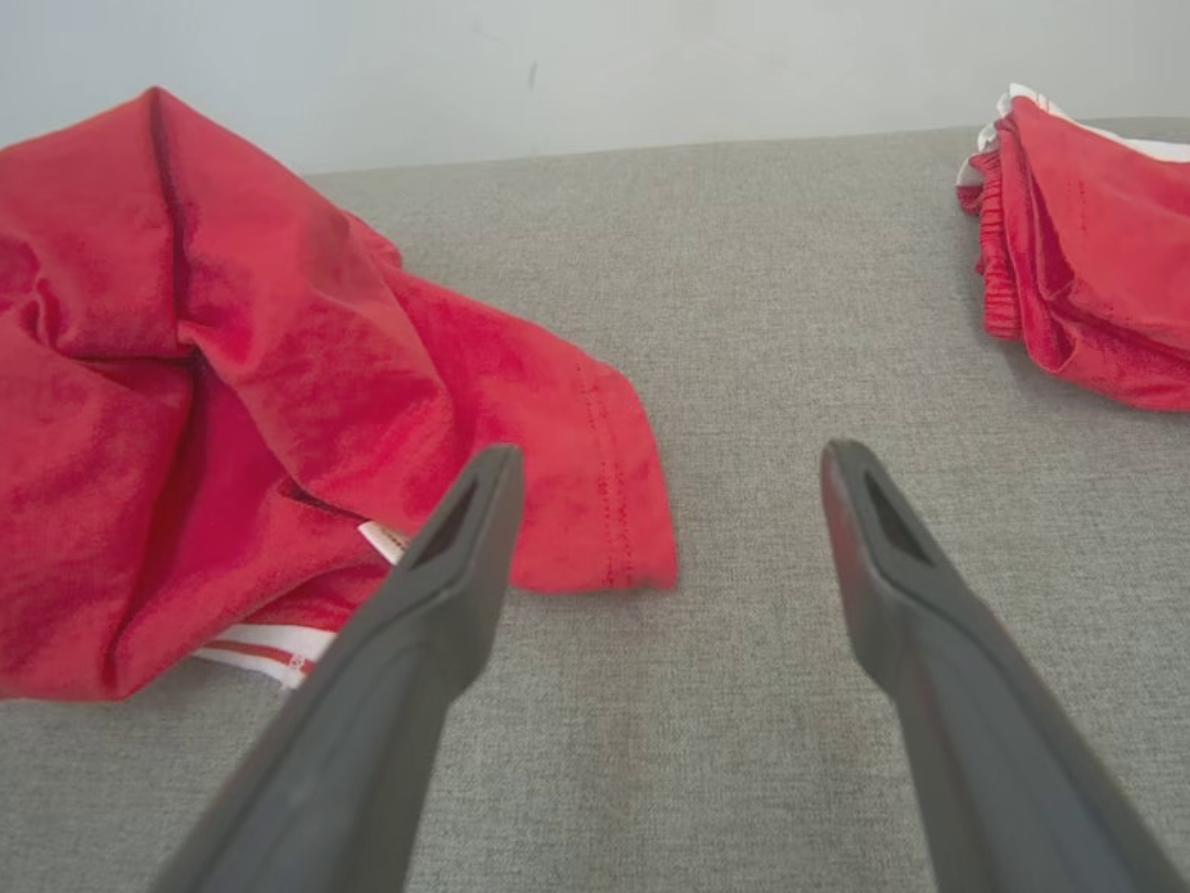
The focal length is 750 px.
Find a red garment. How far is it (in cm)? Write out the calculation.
Position in the image: (135, 382)
Endpoints: (146, 94), (254, 625)
Size in the image = sqrt((254 - 146)**2 + (625 - 94)**2) = 542 px
Actual size ~ 14.1 cm
Distance = focal length * actual size / size in the image = 750 * 14.1 / 542 = 19.5 cm
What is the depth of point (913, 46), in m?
0.549
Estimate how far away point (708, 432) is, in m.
0.254
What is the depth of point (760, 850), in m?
0.173
